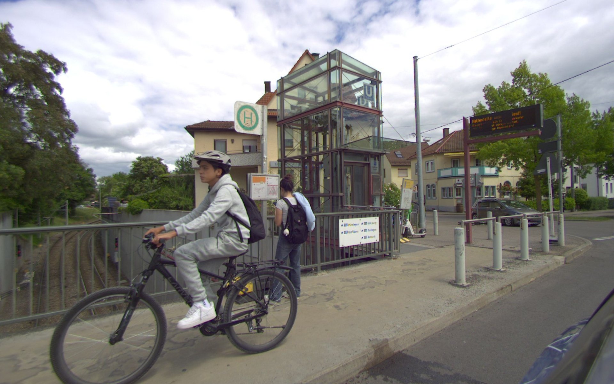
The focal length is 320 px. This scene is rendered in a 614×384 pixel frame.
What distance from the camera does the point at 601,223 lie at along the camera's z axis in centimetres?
1713

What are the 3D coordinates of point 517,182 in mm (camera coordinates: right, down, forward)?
(25696, -618, 38030)

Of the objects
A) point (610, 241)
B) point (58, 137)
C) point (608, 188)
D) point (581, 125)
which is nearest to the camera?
point (610, 241)

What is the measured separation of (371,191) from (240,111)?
5.85m

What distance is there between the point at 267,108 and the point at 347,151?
4677 mm

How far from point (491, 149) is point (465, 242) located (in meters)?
19.2

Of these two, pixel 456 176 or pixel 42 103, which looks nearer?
pixel 42 103

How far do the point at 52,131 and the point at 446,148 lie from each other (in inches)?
1543

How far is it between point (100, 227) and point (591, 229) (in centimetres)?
1842

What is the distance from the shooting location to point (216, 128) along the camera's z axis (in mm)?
25908

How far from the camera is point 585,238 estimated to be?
35.1ft

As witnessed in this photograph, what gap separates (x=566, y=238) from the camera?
33.5 ft

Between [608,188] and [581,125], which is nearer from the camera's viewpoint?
[581,125]

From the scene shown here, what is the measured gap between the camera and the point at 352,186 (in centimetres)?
888

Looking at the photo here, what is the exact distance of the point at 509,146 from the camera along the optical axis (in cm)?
2264

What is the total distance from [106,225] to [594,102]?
3150 cm

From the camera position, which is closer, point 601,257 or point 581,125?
point 601,257

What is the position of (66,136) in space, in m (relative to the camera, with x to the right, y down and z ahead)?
(-19.78, -4.19, 26.60)

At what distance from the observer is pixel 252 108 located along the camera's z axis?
4.29 meters

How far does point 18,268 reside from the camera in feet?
113

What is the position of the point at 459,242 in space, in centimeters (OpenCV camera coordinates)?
(438, 146, 890)

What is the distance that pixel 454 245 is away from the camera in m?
8.16

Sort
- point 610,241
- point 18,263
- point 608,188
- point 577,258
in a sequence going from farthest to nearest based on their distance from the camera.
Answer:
point 608,188, point 18,263, point 610,241, point 577,258
